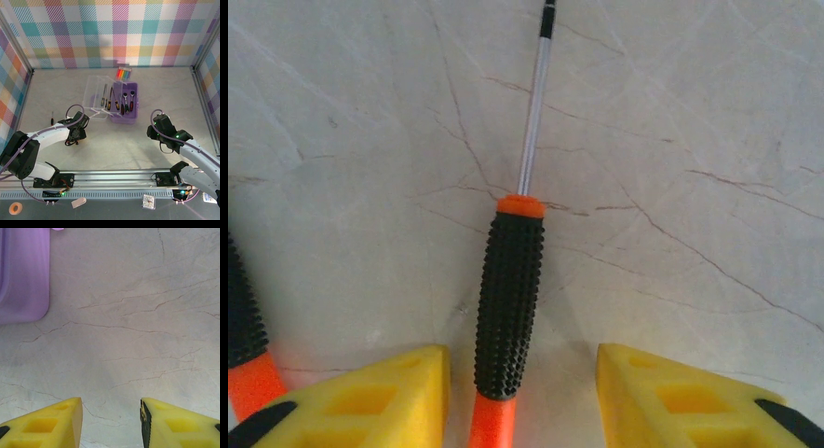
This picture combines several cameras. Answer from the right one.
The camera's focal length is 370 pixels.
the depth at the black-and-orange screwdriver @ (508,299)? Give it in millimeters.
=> 80 mm
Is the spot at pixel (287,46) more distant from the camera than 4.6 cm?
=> yes
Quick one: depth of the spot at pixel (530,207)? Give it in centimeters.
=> 7.9 cm
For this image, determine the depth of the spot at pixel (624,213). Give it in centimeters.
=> 9.0 cm
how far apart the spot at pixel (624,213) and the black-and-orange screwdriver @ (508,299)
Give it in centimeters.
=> 3.5 cm
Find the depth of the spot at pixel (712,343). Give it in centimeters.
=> 9.4 cm
